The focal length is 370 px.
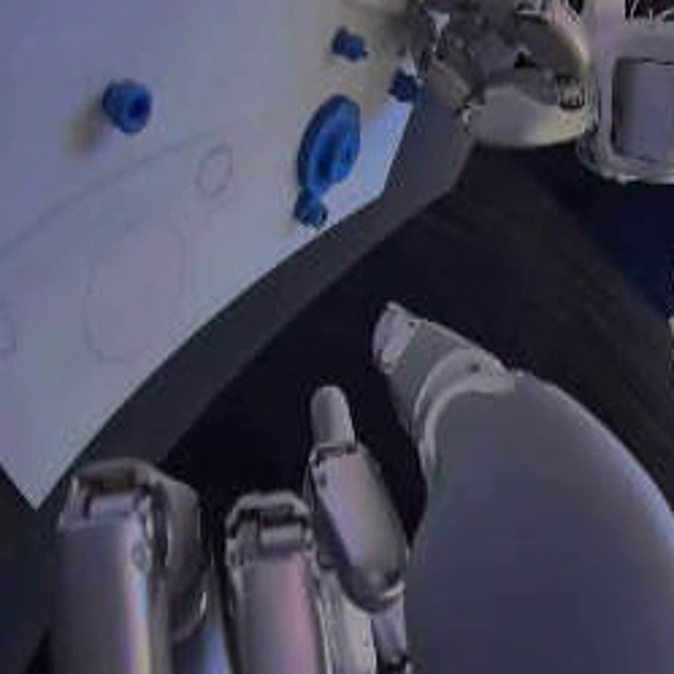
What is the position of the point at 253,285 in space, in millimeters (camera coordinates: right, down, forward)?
(-66, -33, 294)

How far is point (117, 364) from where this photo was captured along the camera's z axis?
0.186 metres

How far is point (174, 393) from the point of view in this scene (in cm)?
26.1

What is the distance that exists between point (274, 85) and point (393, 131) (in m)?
0.199

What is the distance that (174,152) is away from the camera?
16.0cm

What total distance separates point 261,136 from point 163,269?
78mm

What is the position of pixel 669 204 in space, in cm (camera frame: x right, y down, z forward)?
(221.5, -93.9, 185.8)

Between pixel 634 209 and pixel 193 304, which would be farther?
pixel 634 209

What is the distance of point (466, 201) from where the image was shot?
1705mm

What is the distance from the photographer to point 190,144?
16.6 cm

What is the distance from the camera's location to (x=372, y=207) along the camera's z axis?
442 mm

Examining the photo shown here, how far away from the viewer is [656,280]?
1.968 metres

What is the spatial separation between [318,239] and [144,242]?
0.671 ft

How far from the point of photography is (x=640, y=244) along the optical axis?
1994 mm

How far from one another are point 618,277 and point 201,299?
2.566 metres

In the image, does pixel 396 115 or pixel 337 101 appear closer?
pixel 337 101

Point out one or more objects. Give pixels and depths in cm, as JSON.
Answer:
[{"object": "disc", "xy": [326, 150], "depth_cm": 25.3}]

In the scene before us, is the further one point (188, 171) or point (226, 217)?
point (226, 217)
